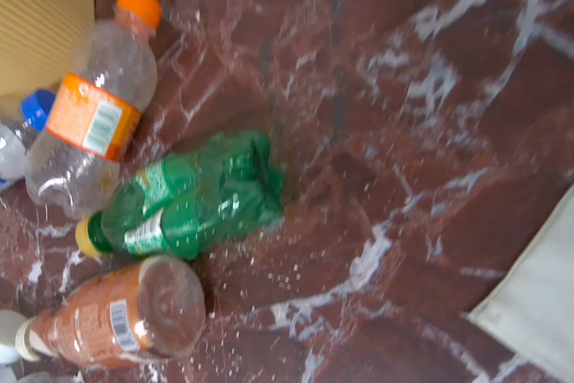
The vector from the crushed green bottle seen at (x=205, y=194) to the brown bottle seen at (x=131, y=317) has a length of 7.4 centimetres.
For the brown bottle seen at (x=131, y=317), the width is 5.3 centimetres.
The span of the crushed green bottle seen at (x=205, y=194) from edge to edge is 6.3 centimetres.
